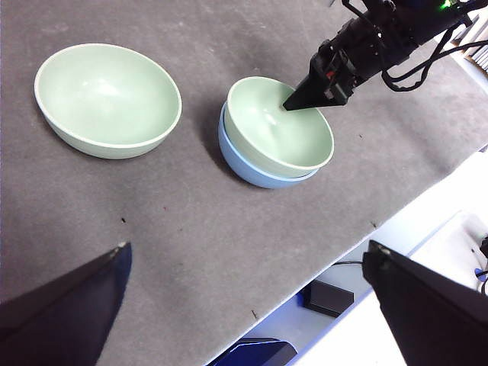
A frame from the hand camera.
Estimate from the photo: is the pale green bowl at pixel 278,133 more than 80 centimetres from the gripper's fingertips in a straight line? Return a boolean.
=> False
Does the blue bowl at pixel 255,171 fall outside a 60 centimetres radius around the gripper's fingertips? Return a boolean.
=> False
